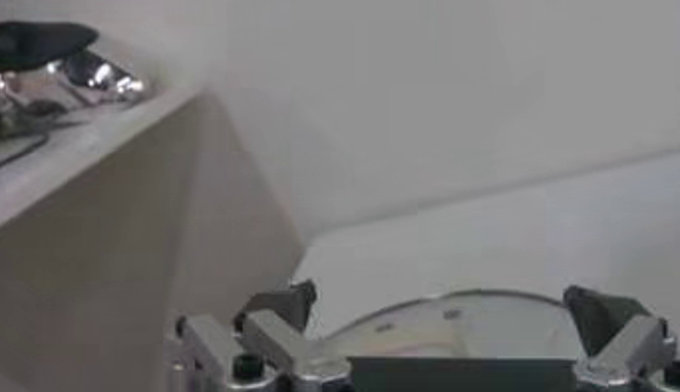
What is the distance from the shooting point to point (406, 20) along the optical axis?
0.663 meters

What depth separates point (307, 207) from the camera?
2.552 feet

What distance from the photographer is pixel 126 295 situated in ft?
2.912

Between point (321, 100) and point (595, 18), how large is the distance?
302 mm

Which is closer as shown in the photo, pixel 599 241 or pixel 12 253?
pixel 599 241

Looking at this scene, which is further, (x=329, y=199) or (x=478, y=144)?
(x=329, y=199)

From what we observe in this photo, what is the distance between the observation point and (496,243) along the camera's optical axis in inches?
23.92

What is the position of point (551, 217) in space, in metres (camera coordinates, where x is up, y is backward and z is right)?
(-0.021, -0.613, 0.204)

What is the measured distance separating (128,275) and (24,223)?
14.2cm

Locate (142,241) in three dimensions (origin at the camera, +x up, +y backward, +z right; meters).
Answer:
(-0.054, -0.849, -0.240)

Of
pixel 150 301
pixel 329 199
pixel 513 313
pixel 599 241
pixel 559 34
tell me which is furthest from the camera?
pixel 150 301

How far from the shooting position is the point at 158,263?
85.7 cm

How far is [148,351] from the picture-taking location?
91.6 centimetres

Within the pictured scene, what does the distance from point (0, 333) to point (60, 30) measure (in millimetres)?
471

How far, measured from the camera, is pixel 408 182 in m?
0.734

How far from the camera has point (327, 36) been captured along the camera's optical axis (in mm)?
689

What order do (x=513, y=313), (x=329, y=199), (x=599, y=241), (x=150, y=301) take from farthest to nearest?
(x=150, y=301)
(x=329, y=199)
(x=599, y=241)
(x=513, y=313)

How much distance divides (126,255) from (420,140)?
1.330 ft

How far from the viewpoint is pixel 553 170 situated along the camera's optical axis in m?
0.685

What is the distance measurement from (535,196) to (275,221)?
0.309m

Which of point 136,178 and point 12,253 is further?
point 12,253

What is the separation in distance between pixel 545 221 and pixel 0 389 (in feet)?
2.633

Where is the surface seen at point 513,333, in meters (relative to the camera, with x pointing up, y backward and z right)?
(-0.099, -0.474, 0.127)
